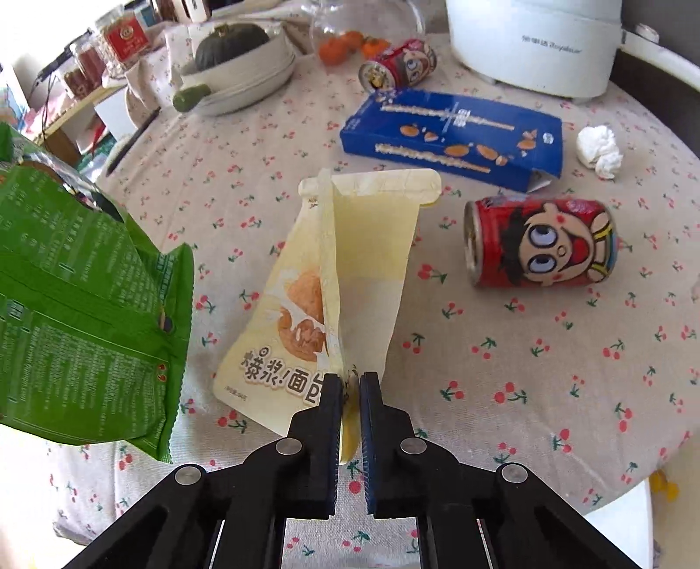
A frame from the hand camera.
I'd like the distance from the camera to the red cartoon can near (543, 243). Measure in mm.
Around 136 millimetres
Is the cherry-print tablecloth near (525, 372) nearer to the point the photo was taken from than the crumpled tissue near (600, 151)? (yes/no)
Yes
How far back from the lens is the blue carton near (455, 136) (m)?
Around 0.214 metres
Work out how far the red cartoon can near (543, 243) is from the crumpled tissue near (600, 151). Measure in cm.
Around 16.0 centimetres
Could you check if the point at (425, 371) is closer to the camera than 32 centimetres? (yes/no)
Yes
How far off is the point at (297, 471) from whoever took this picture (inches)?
Around 2.6 inches
